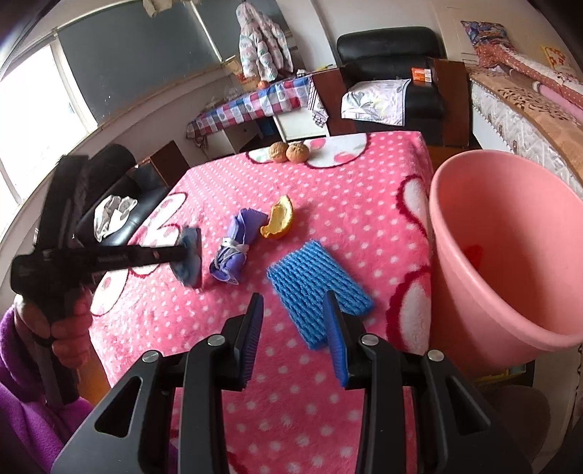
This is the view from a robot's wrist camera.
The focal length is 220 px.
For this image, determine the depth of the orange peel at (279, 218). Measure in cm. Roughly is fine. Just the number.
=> 24
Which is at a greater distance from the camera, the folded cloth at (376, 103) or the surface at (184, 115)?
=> surface at (184, 115)
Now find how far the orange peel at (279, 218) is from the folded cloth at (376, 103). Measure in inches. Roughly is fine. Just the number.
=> 45
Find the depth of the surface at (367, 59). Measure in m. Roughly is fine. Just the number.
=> 1.17
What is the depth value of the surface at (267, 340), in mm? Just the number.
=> 157
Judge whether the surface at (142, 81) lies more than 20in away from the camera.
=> yes
